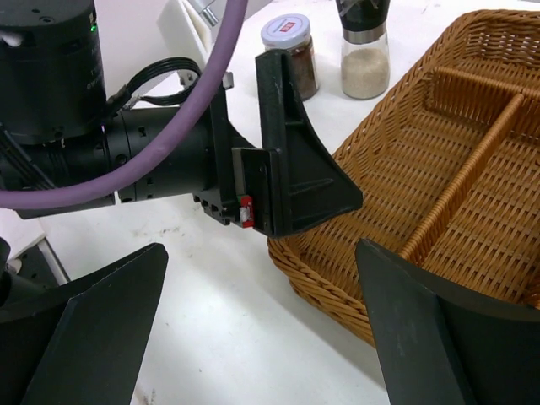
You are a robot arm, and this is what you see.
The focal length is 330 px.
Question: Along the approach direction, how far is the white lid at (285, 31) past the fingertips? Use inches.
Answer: 13.2 in

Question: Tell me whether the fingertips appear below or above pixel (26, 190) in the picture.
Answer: Below

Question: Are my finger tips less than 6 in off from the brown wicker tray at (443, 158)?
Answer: No

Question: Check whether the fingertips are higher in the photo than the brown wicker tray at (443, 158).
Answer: No

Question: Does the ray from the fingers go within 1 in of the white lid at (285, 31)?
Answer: No

